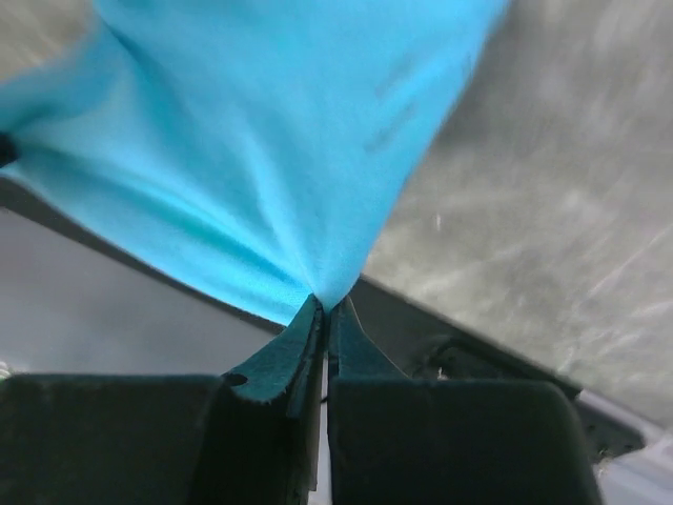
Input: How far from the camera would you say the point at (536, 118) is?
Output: 213 mm
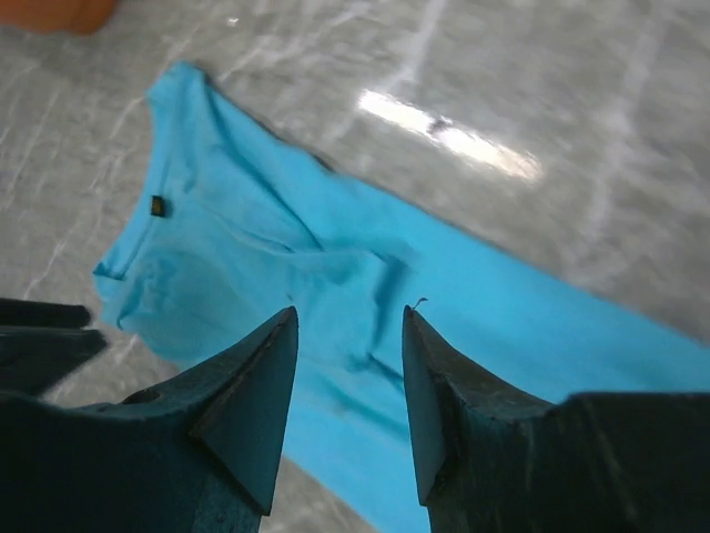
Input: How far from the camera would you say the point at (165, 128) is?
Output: 336 mm
